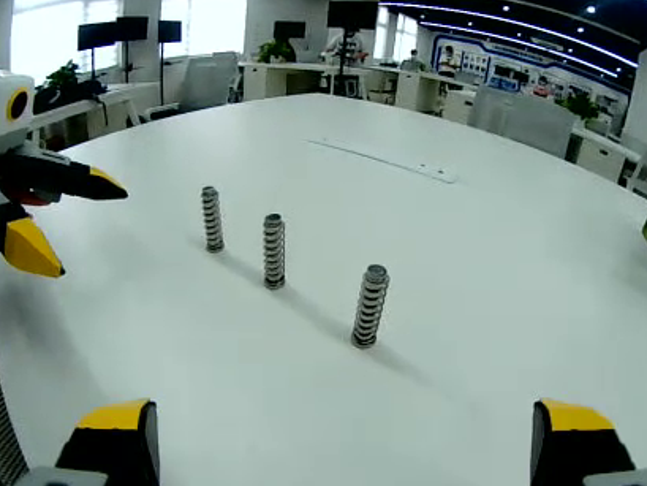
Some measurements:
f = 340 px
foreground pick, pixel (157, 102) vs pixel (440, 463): pixel (440, 463)
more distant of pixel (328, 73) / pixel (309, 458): pixel (328, 73)
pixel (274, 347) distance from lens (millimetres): 206
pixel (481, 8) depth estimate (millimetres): 4873
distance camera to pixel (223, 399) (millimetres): 169
